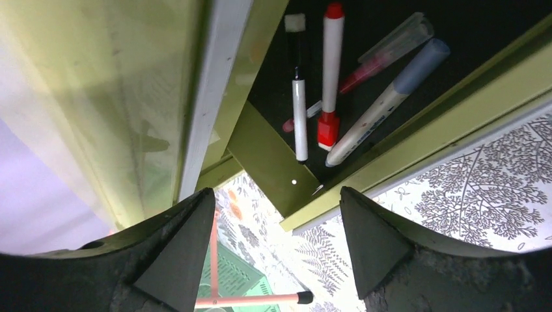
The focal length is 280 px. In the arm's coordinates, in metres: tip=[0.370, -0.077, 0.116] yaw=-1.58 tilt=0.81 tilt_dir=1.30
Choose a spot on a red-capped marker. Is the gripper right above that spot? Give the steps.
Red-capped marker: pixel (327, 143)
Spot straight below the gripper: (361, 133)
Error right in the image ~ -0.027 m
Error up in the image ~ -0.023 m
Image right, in the arm's axes = (cos(yaw), sin(yaw)) = (cos(-1.58), sin(-1.58)) = (-0.009, -1.000)
Image up, in the arm's axes = (-sin(yaw), cos(yaw)) = (1.000, -0.009)
Move = error right * image right + error up * image up = -0.027 * (-0.009, -1.000) + (-0.023) * (1.000, -0.009) = (-0.023, 0.027) m
New position = tip + move = (0.370, -0.077) + (-0.023, 0.027) = (0.347, -0.050) m
Distance to move = sqrt((-0.023)**2 + 0.027**2) = 0.035 m
Lined up (within 0.02 m)? 0.035 >= 0.02, so no
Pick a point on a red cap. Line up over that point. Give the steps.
Red cap: pixel (328, 121)
Spot straight below the gripper: (361, 133)
Error right in the image ~ -0.026 m
Error up in the image ~ -0.001 m
Image right, in the arm's axes = (cos(yaw), sin(yaw)) = (cos(-1.58), sin(-1.58)) = (-0.009, -1.000)
Image up, in the arm's axes = (-sin(yaw), cos(yaw)) = (1.000, -0.009)
Move = error right * image right + error up * image up = -0.026 * (-0.009, -1.000) + (-0.001) * (1.000, -0.009) = (-0.001, 0.026) m
New position = tip + move = (0.370, -0.077) + (-0.001, 0.026) = (0.369, -0.051) m
Distance to move = sqrt((-0.001)**2 + 0.026**2) = 0.026 m
Lined up before moving (within 0.02 m)? 0.026 >= 0.02, so no
